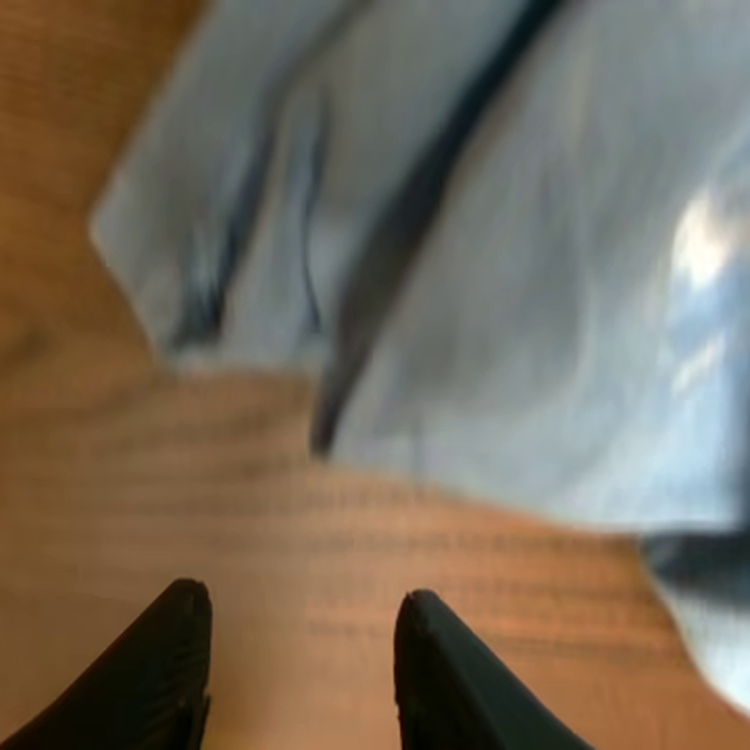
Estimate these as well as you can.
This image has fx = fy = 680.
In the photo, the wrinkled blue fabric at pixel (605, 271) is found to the right of the gripper.
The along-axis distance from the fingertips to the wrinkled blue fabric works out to 2.4 centimetres.
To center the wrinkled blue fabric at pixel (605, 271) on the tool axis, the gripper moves 4.4 centimetres right and 4.3 centimetres up.
